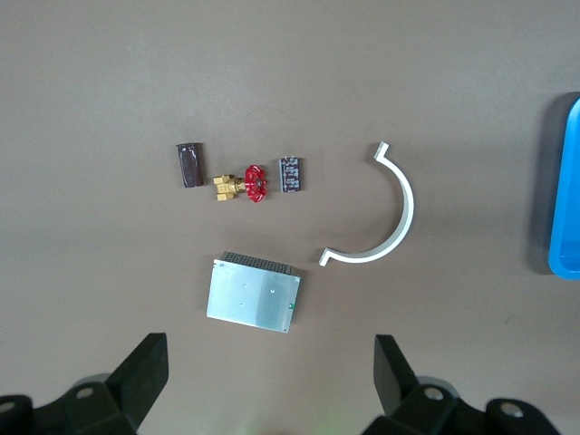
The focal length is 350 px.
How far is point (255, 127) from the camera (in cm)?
50.0
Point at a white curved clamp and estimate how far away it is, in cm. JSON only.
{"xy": [363, 257], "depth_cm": 51.9}
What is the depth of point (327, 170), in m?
0.512
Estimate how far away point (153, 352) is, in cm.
13.6
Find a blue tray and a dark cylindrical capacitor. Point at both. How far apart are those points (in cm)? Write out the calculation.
Blue tray: at (565, 246), depth ≈ 52.1 cm
Dark cylindrical capacitor: at (190, 151), depth ≈ 49.2 cm
Gap across the image ≈ 56.7 cm
Depth gap = 52.1 - 49.2 = 2.9 cm
Straight-line distance = √(gap across the image² + depth gap²) = √(56.7² + 2.9²) = 56.8 cm
